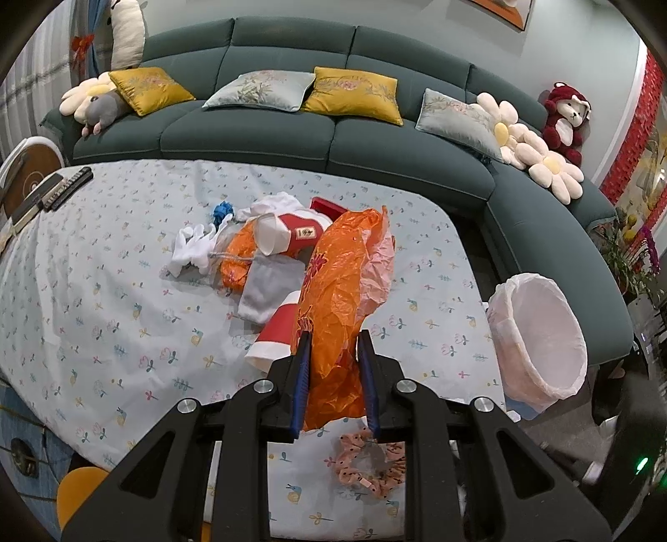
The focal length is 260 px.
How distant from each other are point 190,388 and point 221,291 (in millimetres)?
128

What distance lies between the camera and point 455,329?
1.045 ft

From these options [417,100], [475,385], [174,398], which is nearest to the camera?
[174,398]

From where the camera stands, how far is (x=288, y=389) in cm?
7.7

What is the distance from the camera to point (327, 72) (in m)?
1.001

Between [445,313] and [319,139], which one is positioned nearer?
[445,313]

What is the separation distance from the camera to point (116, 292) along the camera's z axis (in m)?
0.256

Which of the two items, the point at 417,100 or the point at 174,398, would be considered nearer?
the point at 174,398

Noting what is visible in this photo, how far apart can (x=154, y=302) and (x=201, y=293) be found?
0.068 meters

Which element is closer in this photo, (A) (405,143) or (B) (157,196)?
(B) (157,196)

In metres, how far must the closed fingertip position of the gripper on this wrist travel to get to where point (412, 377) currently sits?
0.185

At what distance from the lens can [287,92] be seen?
86.6cm

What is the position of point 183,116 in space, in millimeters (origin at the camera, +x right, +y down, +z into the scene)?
(-651, -665, 820)

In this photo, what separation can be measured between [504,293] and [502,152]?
1.223m

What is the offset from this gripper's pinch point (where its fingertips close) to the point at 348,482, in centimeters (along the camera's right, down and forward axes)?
(1.3, 15.4, 4.2)

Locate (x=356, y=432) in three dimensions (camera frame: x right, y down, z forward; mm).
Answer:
(22, 159, 217)

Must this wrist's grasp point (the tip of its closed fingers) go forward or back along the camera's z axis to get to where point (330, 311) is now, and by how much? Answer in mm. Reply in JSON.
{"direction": "back", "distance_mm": 26}

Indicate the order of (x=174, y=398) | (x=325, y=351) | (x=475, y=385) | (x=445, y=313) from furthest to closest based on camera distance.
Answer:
(x=445, y=313) → (x=475, y=385) → (x=174, y=398) → (x=325, y=351)

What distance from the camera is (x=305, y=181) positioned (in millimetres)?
488

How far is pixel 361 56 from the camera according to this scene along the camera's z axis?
1.050 m

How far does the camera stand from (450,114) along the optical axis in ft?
3.086

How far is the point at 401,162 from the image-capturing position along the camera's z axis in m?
0.856

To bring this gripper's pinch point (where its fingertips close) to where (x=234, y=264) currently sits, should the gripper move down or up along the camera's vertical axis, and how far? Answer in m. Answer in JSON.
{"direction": "up", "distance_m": 0.042}

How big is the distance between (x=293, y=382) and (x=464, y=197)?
1059mm

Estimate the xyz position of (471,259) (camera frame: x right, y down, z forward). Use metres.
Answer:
(0.672, -0.058, 1.133)

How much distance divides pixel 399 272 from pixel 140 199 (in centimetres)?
49.5

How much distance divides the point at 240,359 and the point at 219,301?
8.1cm
